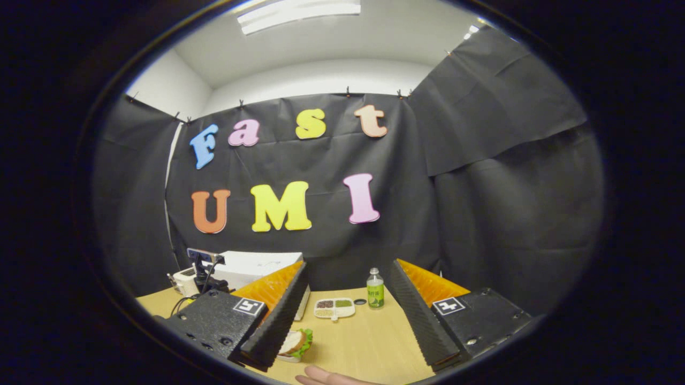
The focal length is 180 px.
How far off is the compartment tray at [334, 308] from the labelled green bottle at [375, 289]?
7.8 in

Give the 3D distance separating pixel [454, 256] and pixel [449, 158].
22.7 in

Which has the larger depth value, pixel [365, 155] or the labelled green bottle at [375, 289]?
pixel [365, 155]

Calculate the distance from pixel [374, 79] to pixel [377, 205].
50.5 in

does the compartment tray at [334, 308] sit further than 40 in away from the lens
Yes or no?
no

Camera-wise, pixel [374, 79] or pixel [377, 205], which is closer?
pixel [377, 205]

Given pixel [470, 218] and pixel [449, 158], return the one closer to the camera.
pixel [470, 218]

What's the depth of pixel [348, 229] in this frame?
34.2 in

